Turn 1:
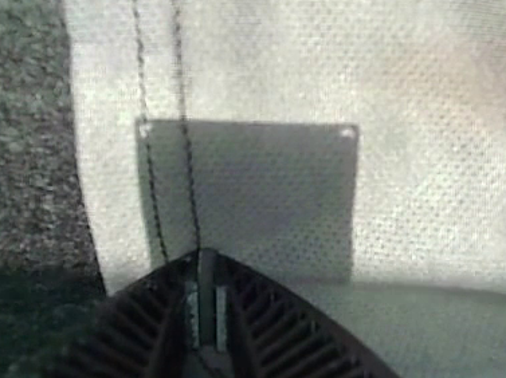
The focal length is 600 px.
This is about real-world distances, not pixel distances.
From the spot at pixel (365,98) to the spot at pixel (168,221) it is 5 cm.
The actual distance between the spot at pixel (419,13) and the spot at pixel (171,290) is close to 7 cm.
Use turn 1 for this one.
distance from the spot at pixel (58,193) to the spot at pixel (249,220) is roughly 4 cm
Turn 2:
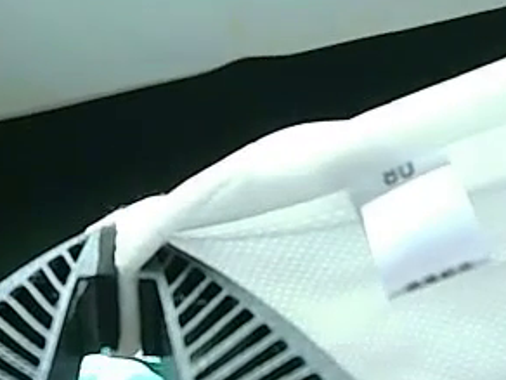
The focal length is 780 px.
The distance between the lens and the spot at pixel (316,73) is 60 cm.
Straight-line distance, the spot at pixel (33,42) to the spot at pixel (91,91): 6 cm.
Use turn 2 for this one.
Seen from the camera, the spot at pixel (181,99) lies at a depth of 62 cm.
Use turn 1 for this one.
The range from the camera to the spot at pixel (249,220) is 12 cm.
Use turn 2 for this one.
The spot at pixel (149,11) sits 57 cm from the camera.
